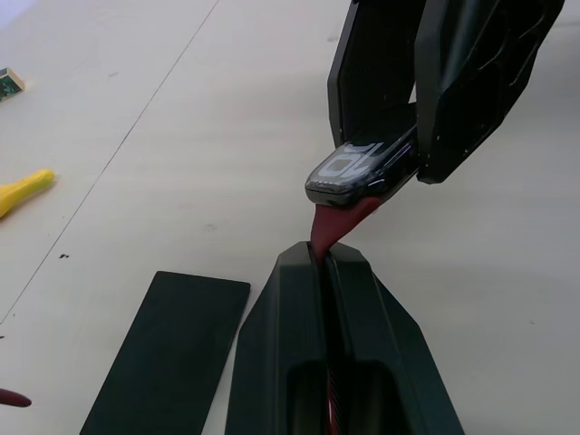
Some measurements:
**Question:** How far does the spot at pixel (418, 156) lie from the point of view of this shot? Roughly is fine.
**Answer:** around 4 in

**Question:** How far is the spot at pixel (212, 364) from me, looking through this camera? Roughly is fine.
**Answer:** around 7 in

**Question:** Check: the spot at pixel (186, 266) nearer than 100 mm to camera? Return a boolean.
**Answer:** false

